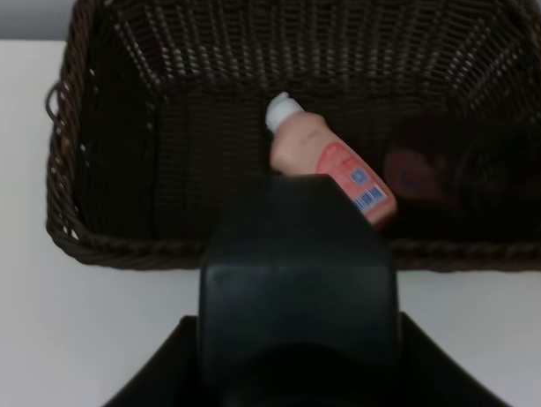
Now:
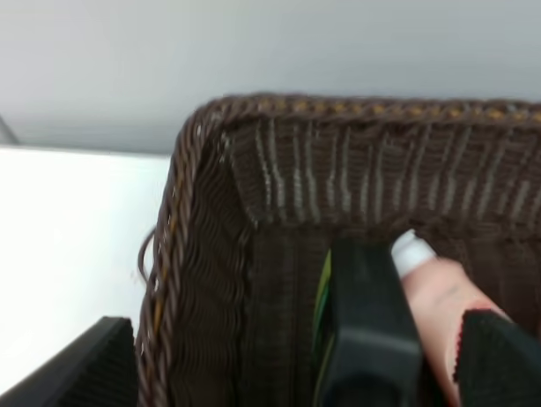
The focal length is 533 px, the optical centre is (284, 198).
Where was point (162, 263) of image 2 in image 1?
[65, 106]
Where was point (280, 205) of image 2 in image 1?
[180, 71]
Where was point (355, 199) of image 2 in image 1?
[241, 63]
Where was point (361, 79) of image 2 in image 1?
out of view
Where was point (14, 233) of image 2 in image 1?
out of view
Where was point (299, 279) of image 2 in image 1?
[195, 130]
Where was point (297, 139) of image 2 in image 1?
[179, 6]
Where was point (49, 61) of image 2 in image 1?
out of view
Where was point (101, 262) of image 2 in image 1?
[26, 117]
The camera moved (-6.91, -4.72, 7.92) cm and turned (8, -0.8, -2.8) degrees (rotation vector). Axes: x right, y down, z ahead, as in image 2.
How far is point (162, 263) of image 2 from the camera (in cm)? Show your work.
Match in image 1: (65, 106)
Lens distortion: small
Without the rotation = (65, 106) rotated by (-8, 0.8, 2.8) degrees = (80, 171)
Disparity in y = 171 − 263 = -92 px
Pixels from centre = 171 − 198 = -27 px
Depth = (focal length × move down − pixels from centre × move ahead) ÷ disparity = (533 × (-4.72) − (-27) × 7.92) ÷ (-92) = (-2515.76 − (-213.84)) ÷ (-92) = -2301.92 ÷ (-92) = 25.0 cm
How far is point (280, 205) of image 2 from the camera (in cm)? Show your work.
Match in image 1: (180, 71)
Lens distortion: small
Without the rotation = (180, 71) rotated by (-8, 0.8, 2.8) degrees = (194, 143)
Disparity in x = 194 − 280 = -86 px
Pixels from centre = 194 − 284 = -90 px
Depth = (focal length × move right − pixels from centre × move ahead) ÷ disparity = (533 × (-6.91) − (-90) × 7.92) ÷ (-86) = (-3683.03 − (-712.8)) ÷ (-86) = -2970.23 ÷ (-86) = 34.5 cm
